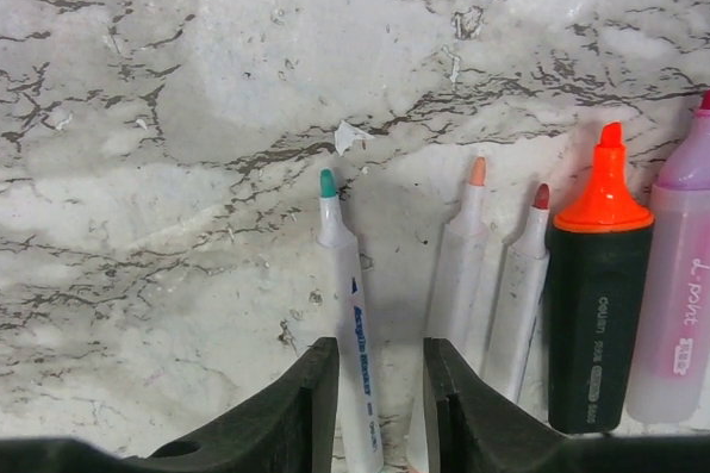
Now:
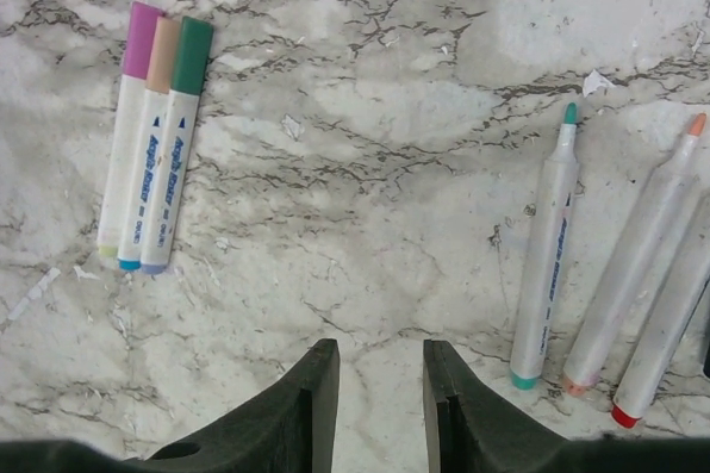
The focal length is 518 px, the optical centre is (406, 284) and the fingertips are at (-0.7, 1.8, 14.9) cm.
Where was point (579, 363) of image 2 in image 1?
[418, 451]
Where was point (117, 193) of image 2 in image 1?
out of view
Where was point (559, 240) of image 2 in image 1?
[356, 330]
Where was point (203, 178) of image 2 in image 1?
out of view
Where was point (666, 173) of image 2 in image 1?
[457, 236]
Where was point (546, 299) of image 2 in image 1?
[362, 396]
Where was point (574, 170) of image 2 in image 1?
[352, 247]
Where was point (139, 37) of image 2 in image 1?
out of view
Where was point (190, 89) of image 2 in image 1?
out of view
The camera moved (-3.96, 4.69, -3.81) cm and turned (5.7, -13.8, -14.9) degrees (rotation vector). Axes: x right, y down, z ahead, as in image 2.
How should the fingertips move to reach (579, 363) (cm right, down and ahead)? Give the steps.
Same point in image 1: (418, 451)
Lens distortion: small
With the camera's turn undone = (418, 451) rotated by (-5.7, 13.8, 14.9) degrees = (493, 529)
Shift in y = 529 - 363 = 166 px
Pixels from centre = 529 - 284 = 245 px
Depth = (focal length * move down - pixels from centre * move ahead) / shift = (518 * 4.69 - 245 * (-3.81)) / 166 = (2429.42 - (-933.45)) / 166 = 3362.87 / 166 = 20.3 cm
Right of the camera = (x - centre x) * depth / focal length = (579 - 406) * 20.3 / 518 = 6.8 cm
Down from the camera = (y - centre y) * depth / focal length = (363 - 284) * 20.3 / 518 = 3.1 cm
Offset = (right, down, depth) - fingertips = (6.8, 3.1, 20.3) - (-0.7, 1.8, 14.9) = (7.5, 1.3, 5.4) cm
Between the fingers? no
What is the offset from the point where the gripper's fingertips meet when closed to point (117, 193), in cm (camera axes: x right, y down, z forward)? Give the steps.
Same point in image 1: out of view, so can't triangulate
Depth by eye ~ 24.9 cm
Right of the camera = (x - centre x) * depth / focal length = (117 - 406) * 24.9 / 518 = -13.9 cm
Down from the camera = (y - centre y) * depth / focal length = (193 - 284) * 24.9 / 518 = -4.4 cm
Offset = (right, down, depth) - fingertips = (-13.9, -4.4, 24.9) - (-0.7, 1.8, 14.9) = (-13.2, -6.2, 10.0) cm
Between the fingers? no
